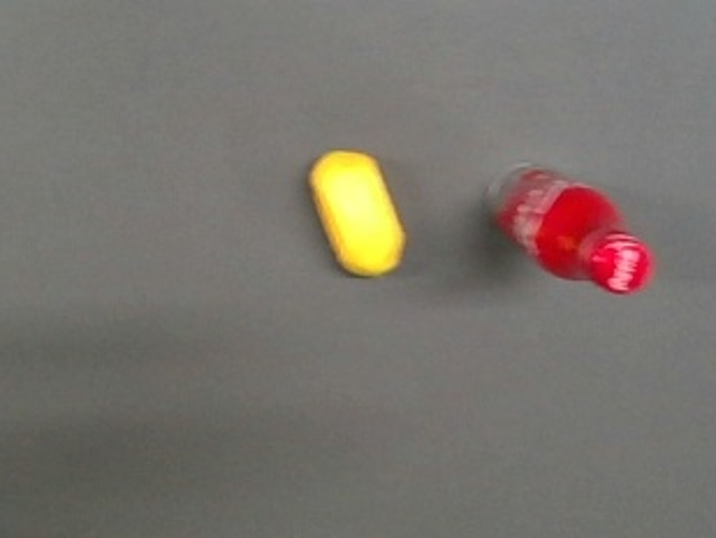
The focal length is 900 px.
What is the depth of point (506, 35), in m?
0.562
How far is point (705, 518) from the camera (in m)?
0.644
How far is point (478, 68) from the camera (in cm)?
56.6
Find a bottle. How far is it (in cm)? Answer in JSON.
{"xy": [557, 219], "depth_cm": 45.5}
